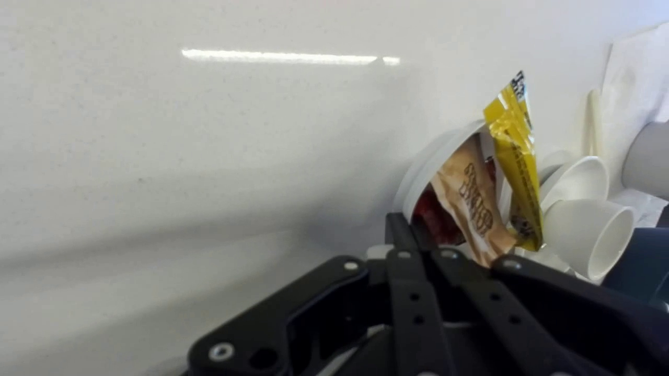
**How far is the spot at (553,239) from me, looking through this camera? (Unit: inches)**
12.2

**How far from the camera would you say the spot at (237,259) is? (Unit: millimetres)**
182

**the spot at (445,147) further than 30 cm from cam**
No.

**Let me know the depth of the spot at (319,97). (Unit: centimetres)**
17.6

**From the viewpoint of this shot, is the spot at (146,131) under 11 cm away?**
No.

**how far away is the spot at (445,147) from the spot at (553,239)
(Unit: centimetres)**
20.4

